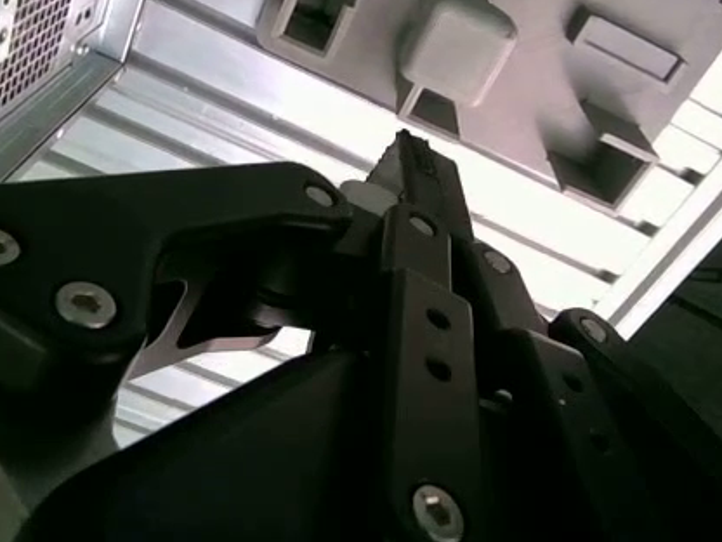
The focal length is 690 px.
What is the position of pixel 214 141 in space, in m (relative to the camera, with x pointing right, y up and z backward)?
(-0.083, 0.074, -0.386)

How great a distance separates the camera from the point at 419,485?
0.068 metres

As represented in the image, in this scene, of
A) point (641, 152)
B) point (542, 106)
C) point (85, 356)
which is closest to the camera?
point (85, 356)

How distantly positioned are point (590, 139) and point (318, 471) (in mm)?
335

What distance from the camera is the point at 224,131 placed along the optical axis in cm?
38.2

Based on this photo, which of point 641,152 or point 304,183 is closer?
point 304,183

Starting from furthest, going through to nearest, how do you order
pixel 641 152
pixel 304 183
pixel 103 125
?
pixel 103 125 → pixel 641 152 → pixel 304 183

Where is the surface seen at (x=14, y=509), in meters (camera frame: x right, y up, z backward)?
(-0.033, -0.023, -0.068)

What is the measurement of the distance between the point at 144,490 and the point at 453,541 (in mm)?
28

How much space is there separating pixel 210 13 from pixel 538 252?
23.5 cm

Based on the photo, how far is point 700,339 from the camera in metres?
1.479

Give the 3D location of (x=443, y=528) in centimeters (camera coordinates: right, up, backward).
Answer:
(0.8, -2.4, -6.6)

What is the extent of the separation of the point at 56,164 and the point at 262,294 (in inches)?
13.30

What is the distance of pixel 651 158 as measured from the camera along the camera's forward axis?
330 mm

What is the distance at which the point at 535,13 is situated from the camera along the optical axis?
1.078ft

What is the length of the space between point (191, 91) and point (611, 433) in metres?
0.329

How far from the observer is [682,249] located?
41.4 centimetres

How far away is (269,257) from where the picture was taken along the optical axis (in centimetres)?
10.8

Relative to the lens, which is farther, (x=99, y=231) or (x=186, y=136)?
(x=186, y=136)

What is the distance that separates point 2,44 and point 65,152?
0.703 ft

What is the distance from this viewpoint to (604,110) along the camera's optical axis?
14.07 inches

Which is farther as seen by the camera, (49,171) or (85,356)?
(49,171)

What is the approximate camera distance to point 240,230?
100mm
